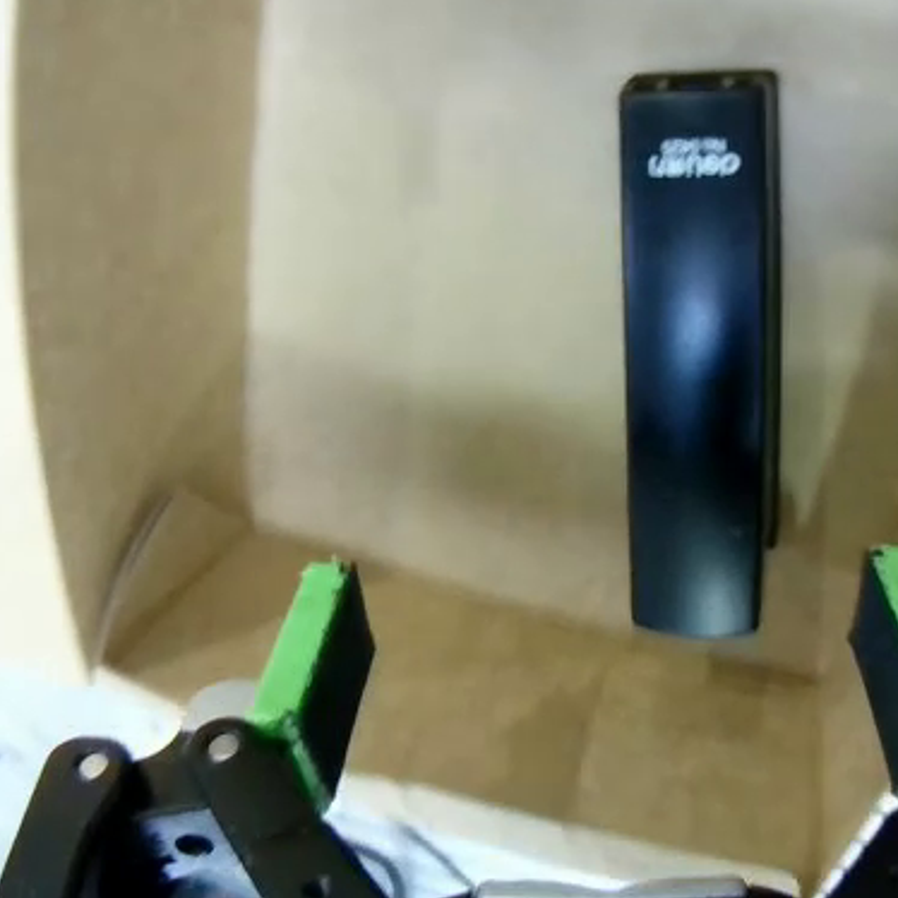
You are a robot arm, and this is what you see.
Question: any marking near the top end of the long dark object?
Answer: Small white upside-down lettering

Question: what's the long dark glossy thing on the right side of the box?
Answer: It's a stapler.

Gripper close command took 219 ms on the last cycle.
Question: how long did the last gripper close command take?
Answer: It took 219 ms.

Question: the depth at the black stapler at (699, 380), in inches? Just the number.
Answer: 6.7

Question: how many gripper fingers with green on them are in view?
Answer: Two

